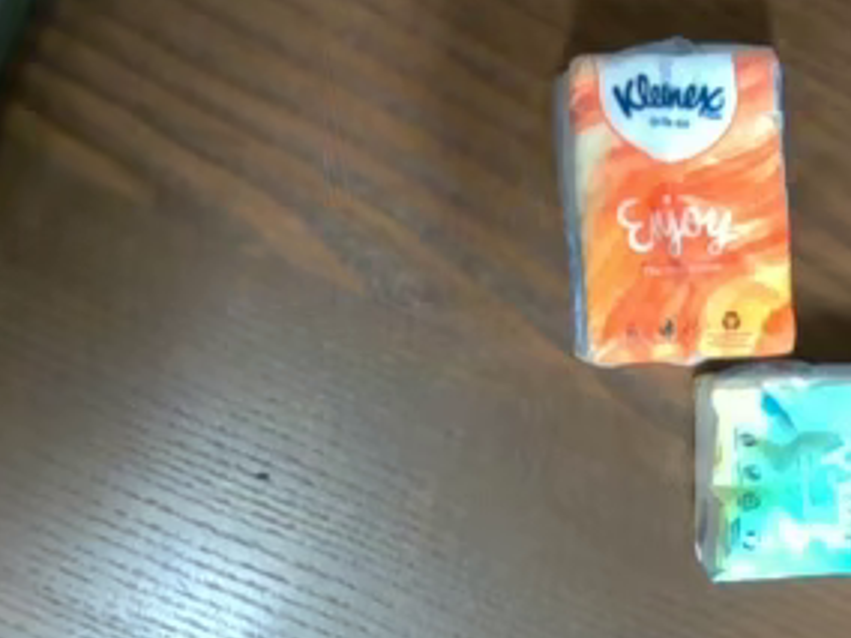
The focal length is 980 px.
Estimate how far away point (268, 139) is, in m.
0.249
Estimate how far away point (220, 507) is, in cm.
25.8
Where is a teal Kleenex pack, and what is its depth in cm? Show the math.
Pixel: (846, 471)
Endpoints: (848, 366), (848, 576)
Size in pixels = 576 - 366 = 210 px
Real size ≈ 5.2 cm
Distance from the camera = focal length * real size / size in pixels = 980 * 5.2 / 210 = 24.3 cm
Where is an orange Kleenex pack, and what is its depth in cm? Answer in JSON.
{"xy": [675, 205], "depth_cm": 23.1}
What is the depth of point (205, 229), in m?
0.250
